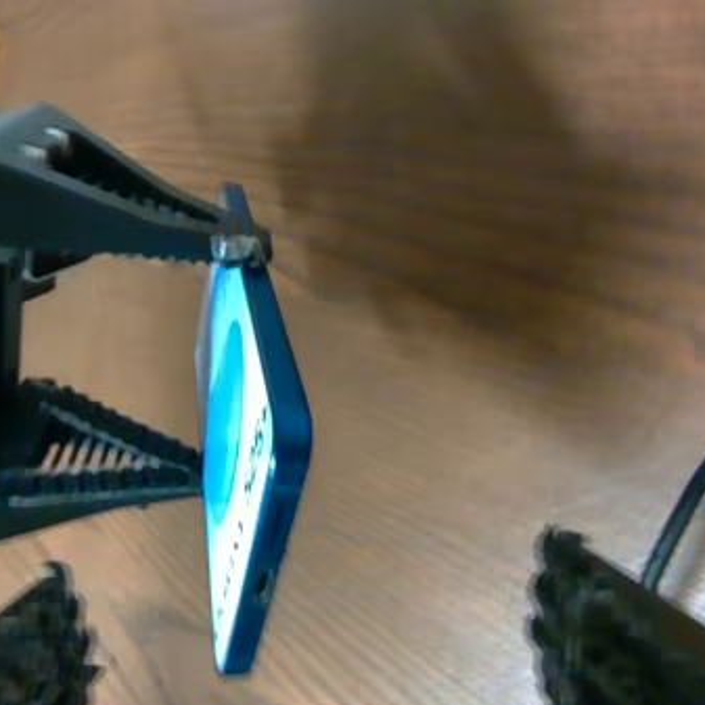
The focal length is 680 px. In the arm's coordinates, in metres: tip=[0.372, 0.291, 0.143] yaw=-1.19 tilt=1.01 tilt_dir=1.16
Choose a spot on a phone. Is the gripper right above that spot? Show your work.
Phone: at (247, 544)
Spot straight below the gripper: (681, 575)
Offset right in the picture ≈ -0.033 m
Offset up in the picture ≈ 0.010 m
Picture right, in the arm's axes = (cos(yaw), sin(yaw)) = (cos(-1.19), sin(-1.19)) = (0.372, -0.928)
Picture up, in the arm's axes = (-sin(yaw), cos(yaw)) = (0.928, 0.372)
Move = offset right · picture right + offset up · picture up = -0.033 · (0.372, -0.928) + 0.010 · (0.928, 0.372) = (-0.003, 0.034) m
Target = tip + move = (0.372, 0.291) + (-0.003, 0.034) = (0.369, 0.325) m
Length of the move = √((-0.003)² + 0.034²) = 0.034 m
Lined up (within 0.02 m)? 0.034 ≥ 0.02, so no
